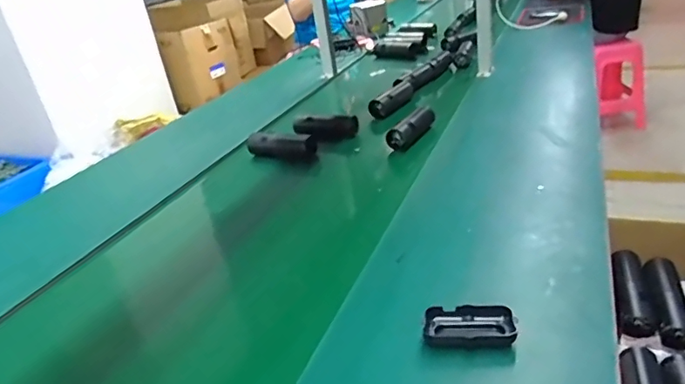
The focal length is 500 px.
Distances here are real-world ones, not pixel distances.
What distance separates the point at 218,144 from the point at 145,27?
885 millimetres

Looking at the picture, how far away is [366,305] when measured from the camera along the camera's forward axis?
75.2 cm

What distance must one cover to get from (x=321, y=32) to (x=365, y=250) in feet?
3.23

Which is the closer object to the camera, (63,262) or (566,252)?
(566,252)

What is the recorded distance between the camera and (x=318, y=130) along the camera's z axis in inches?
48.80

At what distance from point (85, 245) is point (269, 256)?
913 mm

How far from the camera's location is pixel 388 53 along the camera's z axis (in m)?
2.12

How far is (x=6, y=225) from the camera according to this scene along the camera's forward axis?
1773 millimetres

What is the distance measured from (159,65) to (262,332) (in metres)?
1.77

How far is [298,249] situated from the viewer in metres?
1.33

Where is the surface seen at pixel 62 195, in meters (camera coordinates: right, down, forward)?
(-0.994, 0.010, 1.867)

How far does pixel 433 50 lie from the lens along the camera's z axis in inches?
85.51

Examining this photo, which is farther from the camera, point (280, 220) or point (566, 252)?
point (280, 220)

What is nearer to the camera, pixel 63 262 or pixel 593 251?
pixel 593 251

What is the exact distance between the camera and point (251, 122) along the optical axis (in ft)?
6.76

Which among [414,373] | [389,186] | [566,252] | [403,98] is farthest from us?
[403,98]

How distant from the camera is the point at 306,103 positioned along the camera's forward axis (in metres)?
1.96

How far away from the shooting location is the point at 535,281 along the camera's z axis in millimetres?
670

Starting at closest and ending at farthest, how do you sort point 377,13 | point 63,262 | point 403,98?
point 403,98 → point 63,262 → point 377,13

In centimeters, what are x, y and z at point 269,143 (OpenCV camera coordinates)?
(-17.6, -12.1, 124.0)

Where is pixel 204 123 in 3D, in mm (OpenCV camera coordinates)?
(-562, -284, 2091)

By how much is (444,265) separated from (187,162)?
5.037ft

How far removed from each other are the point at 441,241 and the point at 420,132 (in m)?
0.45
